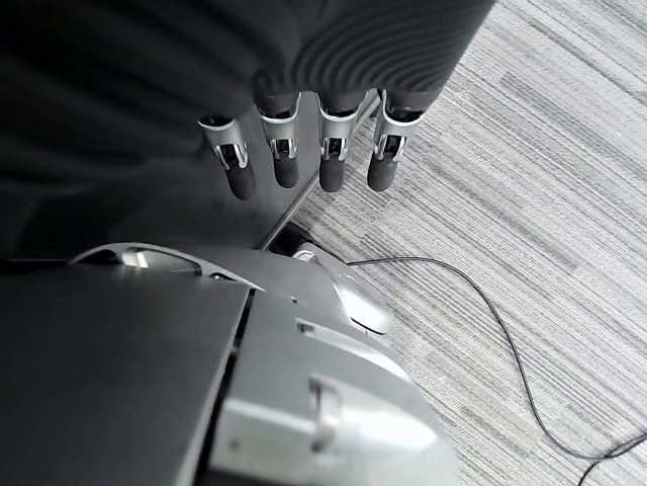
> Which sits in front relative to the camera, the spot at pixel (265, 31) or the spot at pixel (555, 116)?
spot at pixel (265, 31)
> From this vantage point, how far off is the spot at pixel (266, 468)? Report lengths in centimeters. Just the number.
7.6
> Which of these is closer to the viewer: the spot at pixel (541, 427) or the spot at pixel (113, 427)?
spot at pixel (113, 427)
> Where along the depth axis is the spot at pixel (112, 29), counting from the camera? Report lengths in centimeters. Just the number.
7.3
